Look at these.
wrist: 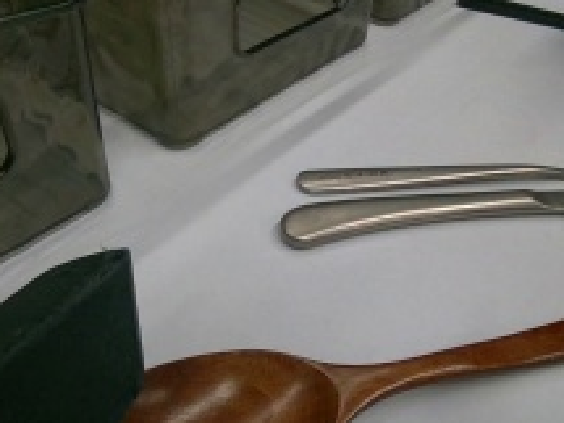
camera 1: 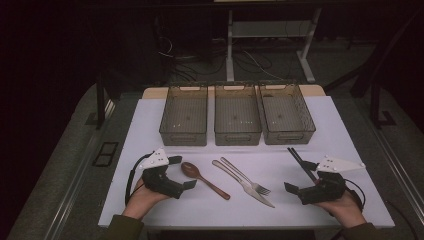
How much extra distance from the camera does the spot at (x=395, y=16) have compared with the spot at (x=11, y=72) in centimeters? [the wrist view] 17.8 centimetres
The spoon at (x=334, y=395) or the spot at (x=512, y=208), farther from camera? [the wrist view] the spot at (x=512, y=208)
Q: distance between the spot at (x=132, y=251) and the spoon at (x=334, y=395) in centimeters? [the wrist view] 9.2 centimetres
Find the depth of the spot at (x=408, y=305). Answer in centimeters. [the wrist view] 19.6 centimetres
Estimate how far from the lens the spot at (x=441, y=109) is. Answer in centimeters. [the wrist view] 29.1 centimetres
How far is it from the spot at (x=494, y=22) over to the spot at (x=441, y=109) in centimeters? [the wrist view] 12.6 centimetres
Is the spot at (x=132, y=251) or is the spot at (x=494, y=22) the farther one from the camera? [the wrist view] the spot at (x=494, y=22)
